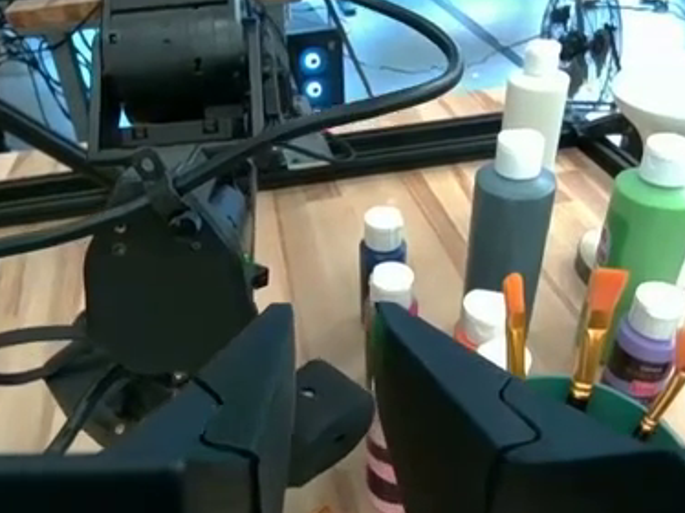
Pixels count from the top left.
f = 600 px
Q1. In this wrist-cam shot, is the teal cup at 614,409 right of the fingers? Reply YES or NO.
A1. YES

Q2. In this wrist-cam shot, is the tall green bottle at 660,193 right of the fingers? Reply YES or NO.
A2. YES

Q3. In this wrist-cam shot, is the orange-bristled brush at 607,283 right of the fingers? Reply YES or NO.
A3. YES

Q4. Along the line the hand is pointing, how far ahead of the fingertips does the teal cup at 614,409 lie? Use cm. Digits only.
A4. 12.0

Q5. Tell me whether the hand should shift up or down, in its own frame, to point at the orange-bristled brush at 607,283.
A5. down

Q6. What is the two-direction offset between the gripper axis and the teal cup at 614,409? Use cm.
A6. right: 13.2; down: 10.9

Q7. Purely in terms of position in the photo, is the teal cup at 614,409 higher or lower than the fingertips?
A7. lower

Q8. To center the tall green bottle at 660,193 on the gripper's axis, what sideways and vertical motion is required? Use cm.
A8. right: 20.6; down: 4.5

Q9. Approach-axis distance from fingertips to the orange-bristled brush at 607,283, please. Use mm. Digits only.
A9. 129

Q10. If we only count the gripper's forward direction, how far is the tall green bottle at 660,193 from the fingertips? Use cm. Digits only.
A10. 23.5

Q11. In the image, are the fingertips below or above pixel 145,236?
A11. below

